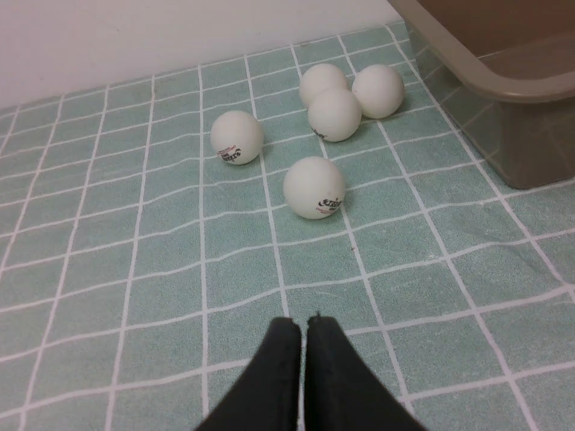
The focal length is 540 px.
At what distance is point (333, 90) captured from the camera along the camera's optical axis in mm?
400

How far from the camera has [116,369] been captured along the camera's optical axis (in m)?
0.289

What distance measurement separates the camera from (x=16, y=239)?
1.294ft

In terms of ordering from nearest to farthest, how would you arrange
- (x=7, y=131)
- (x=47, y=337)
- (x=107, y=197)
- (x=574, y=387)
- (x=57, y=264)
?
(x=574, y=387) < (x=47, y=337) < (x=57, y=264) < (x=107, y=197) < (x=7, y=131)

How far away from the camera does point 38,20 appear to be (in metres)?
0.520

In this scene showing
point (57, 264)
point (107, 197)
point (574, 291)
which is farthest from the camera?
point (107, 197)

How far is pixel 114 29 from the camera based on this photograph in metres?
0.533

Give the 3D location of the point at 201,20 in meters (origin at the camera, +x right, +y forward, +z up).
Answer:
(-0.084, 0.535, 0.191)

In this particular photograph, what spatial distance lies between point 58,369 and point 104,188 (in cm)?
16.5

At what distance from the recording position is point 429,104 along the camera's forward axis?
1.397 ft

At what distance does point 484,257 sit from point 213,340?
15.6cm

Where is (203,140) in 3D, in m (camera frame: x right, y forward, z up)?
(-0.069, 0.448, 0.062)

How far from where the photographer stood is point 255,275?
0.322 metres

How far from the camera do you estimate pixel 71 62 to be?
1.810ft

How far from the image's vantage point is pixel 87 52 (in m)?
0.546

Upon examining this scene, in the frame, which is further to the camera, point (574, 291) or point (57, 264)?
point (57, 264)

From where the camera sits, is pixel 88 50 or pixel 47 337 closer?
pixel 47 337

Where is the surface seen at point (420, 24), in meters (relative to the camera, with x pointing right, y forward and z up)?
(0.085, 0.348, 0.123)

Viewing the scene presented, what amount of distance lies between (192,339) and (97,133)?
10.68 inches

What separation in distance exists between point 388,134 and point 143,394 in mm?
249

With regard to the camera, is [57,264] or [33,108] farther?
[33,108]

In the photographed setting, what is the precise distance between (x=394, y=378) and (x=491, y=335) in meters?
0.053

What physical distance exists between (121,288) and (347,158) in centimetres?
17.9
